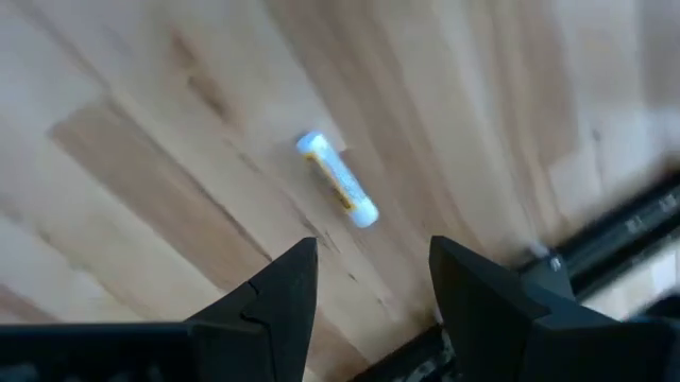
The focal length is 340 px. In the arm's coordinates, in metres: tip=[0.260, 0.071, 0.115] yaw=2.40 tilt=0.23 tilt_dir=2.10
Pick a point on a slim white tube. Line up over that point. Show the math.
Slim white tube: at (337, 179)
Spot straight below the gripper: (322, 143)
Offset right in the image ≈ 0.009 m
Offset up in the image ≈ -0.023 m
Image right, in the arm's axes = (cos(yaw), sin(yaw)) = (cos(2.40), sin(2.40)) = (-0.737, 0.675)
Image up, in the arm's axes = (-sin(yaw), cos(yaw)) = (-0.675, -0.737)
Move = offset right · image right + offset up · image up = 0.009 · (-0.737, 0.675) + (-0.023) · (-0.675, -0.737) = (0.009, 0.023) m
Target = tip + move = (0.260, 0.071) + (0.009, 0.023) = (0.269, 0.094) m
Length of the move = √(0.009² + 0.023²) = 0.025 m
Already lined up (within 0.02 m)? 0.025 ≥ 0.02, so no
